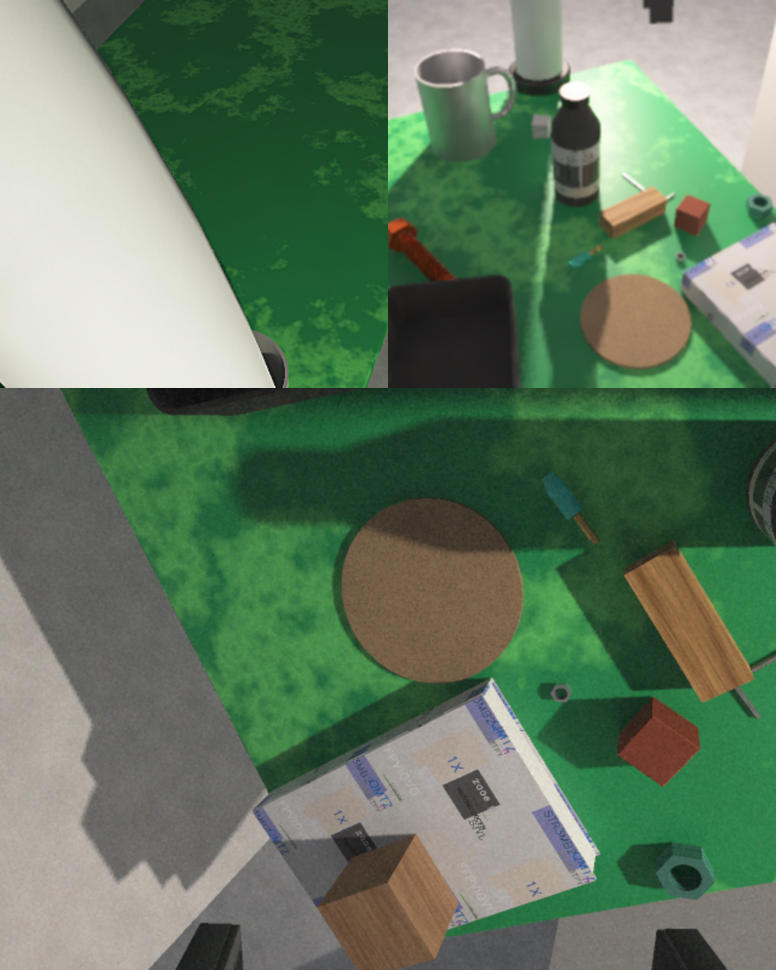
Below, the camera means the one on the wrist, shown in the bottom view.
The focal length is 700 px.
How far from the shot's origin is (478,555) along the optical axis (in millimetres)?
371

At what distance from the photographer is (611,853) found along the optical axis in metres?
0.406

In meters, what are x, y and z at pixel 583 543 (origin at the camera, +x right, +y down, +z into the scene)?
(0.099, -0.068, 0.355)

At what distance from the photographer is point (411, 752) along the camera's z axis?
39.8 cm

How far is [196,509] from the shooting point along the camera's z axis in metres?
0.425

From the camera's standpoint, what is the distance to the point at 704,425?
1.051ft

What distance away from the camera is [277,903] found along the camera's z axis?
1.368m

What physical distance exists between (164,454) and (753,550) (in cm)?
32.6

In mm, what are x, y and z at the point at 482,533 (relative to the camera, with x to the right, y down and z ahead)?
(50, -76, 367)

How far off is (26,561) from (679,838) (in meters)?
0.623

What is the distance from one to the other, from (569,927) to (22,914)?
2.083ft

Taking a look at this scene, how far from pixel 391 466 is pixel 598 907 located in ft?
0.927

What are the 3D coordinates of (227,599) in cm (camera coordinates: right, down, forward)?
(-10.0, -5.0, 43.9)

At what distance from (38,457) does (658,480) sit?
652 millimetres

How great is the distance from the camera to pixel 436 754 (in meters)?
0.393

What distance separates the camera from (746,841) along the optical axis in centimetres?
37.7

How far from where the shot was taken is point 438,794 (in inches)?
15.79
